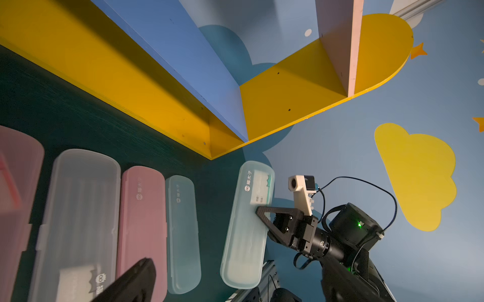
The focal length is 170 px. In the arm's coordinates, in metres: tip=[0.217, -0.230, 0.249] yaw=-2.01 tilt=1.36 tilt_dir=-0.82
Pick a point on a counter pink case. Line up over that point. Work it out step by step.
Counter pink case: pixel (142, 242)
Going straight down, the gripper lands at: (60, 283)
Offset right in the image: about 0.077 m
Offset up in the image: about 0.057 m
Image right, in the arm's axes = (cos(yaw), sin(yaw)) = (cos(-2.01), sin(-2.01)) = (-0.425, -0.905)
Image up, in the arm's axes = (-sin(yaw), cos(yaw)) = (0.905, -0.425)
Move = offset right * image right + offset up * image up = 0.077 * (-0.425, -0.905) + 0.057 * (0.905, -0.425) = (0.019, -0.094) m
Target = tip + move = (0.217, -0.230) + (0.019, -0.094) = (0.236, -0.324) m
Length of the move = sqrt(0.019^2 + (-0.094)^2) = 0.096 m
Lined up before moving (within 0.02 m)? 0.096 >= 0.02, so no
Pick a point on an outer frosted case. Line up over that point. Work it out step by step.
Outer frosted case: pixel (242, 259)
Going straight down, the gripper lands at: (60, 283)
Offset right in the image: about 0.197 m
Offset up in the image: about 0.042 m
Image right, in the arm's axes = (cos(yaw), sin(yaw)) = (cos(-2.01), sin(-2.01)) = (-0.425, -0.905)
Image up, in the arm's axes = (-sin(yaw), cos(yaw)) = (0.905, -0.425)
Move = offset right * image right + offset up * image up = 0.197 * (-0.425, -0.905) + 0.042 * (0.905, -0.425) = (-0.046, -0.196) m
Target = tip + move = (0.217, -0.230) + (-0.046, -0.196) = (0.171, -0.426) m
Length of the move = sqrt((-0.046)^2 + (-0.196)^2) = 0.201 m
Lined up before moving (within 0.02 m)? 0.201 >= 0.02, so no
